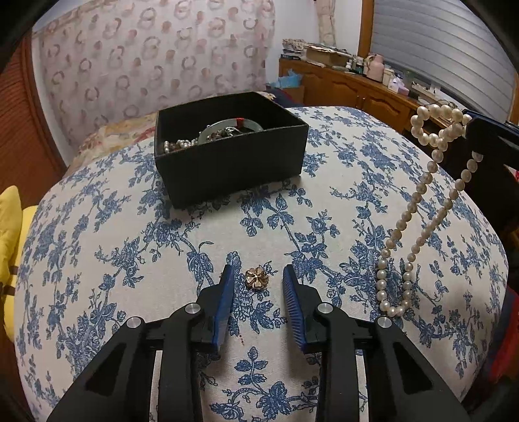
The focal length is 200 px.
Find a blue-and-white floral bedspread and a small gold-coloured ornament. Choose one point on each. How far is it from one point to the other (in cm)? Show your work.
Blue-and-white floral bedspread: at (109, 252), depth ≈ 13.6 cm
Small gold-coloured ornament: at (256, 280), depth ≈ 12.5 cm
Offset in the image plane ≈ 12.9 cm
Depth offset = 13.6 − 12.5 = 1.1 cm
Distance = √(offset in the image plane² + depth offset²) = √(12.9² + 1.1²) = 12.9 cm
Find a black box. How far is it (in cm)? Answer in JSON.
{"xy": [220, 167], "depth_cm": 15.2}
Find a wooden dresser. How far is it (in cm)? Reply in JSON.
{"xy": [327, 87], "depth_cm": 132.5}
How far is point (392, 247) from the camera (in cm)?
12.5
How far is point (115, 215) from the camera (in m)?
0.162
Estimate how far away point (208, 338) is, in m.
0.063
